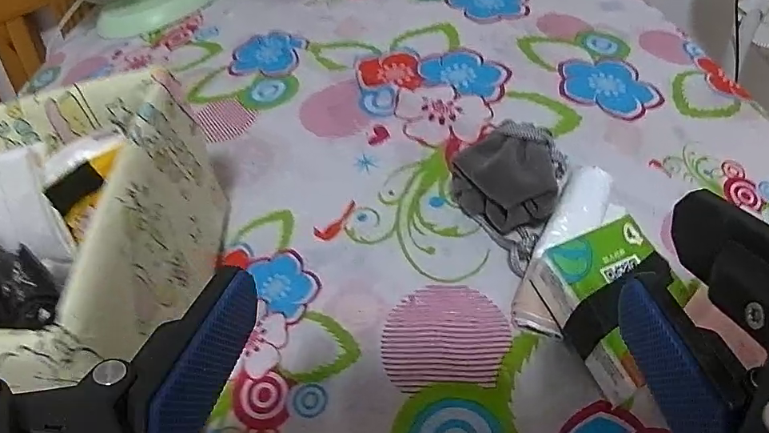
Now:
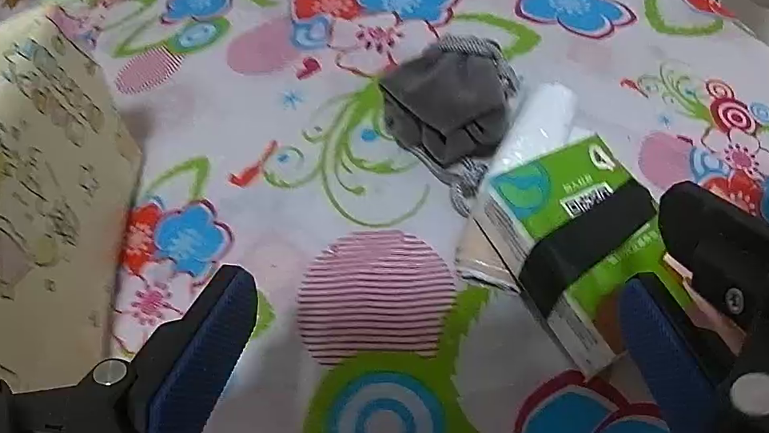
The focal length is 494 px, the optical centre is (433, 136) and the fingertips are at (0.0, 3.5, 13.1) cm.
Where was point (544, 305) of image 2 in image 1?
[583, 350]
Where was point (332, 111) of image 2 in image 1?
[403, 178]
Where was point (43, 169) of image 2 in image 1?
[165, 222]
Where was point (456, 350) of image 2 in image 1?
[512, 383]
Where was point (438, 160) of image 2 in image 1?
[498, 228]
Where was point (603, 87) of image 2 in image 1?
[634, 167]
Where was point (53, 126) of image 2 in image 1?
[169, 183]
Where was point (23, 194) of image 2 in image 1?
[152, 244]
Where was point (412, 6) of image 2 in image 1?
[467, 81]
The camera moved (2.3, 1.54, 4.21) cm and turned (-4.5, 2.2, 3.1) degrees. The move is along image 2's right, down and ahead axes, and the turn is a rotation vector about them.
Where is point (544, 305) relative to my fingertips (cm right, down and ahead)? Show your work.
Match in image 1: (583, 350)
Lens distortion: too large to triangulate
Estimated depth ≈ 14.8 cm
Right of the camera ≈ 3.5 cm
Down from the camera ≈ 5.4 cm
From the fingertips = (right, down, depth) − fingertips = (3.5, 5.4, 14.8) − (0.0, 3.5, 13.1) = (3.5, 1.9, 1.7) cm
Between the fingers? no
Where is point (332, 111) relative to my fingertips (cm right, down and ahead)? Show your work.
Match in image 1: (403, 178)
Lens distortion: small
Corrected for the turn = (403, 178) rotated by (4.5, -2.2, -3.1) degrees = (385, 141)
Disparity in x = 385 − 332 = 53 px
Pixels from centre = 385 − 433 = -48 px
Depth = (focal length × move right − pixels from centre × move ahead) ÷ disparity = (494 × 2.3 − (-48) × 4.21) ÷ 53 = (1136.2 − (-202.08)) ÷ 53 = 1338.28 ÷ 53 = 25.3 cm
Right of the camera = (x − centre x) × depth ÷ focal length = (332 − 433) × 25.3 ÷ 494 = -5.2 cm
Down from the camera = (y − centre y) × depth ÷ focal length = (111 − 136) × 25.3 ÷ 494 = -1.3 cm
From the fingertips = (right, down, depth) − fingertips = (-5.2, -1.3, 25.3) − (0.0, 3.5, 13.1) = (-5.2, -4.8, 12.2) cm
Between the fingers? no
